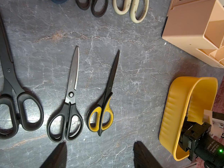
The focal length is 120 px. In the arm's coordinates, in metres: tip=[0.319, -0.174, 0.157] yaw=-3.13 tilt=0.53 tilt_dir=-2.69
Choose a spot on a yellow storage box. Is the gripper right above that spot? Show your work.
Yellow storage box: pixel (169, 114)
Going straight down, the gripper lands at: (62, 90)
Offset right in the image ≈ 0.295 m
Offset up in the image ≈ -0.111 m
Image right, in the arm's axes = (cos(yaw), sin(yaw)) = (cos(-3.13), sin(-3.13)) = (-1.000, -0.012)
Image up, in the arm's axes = (-sin(yaw), cos(yaw)) = (0.012, -1.000)
Move = offset right × image right + offset up × image up = 0.295 × (-1.000, -0.012) + (-0.111) × (0.012, -1.000) = (-0.296, 0.107) m
New position = tip + move = (0.319, -0.174) + (-0.296, 0.107) = (0.023, -0.067) m
Length of the move = √((-0.296)² + 0.107²) = 0.315 m
Lined up (within 0.02 m)? 0.315 ≥ 0.02, so no
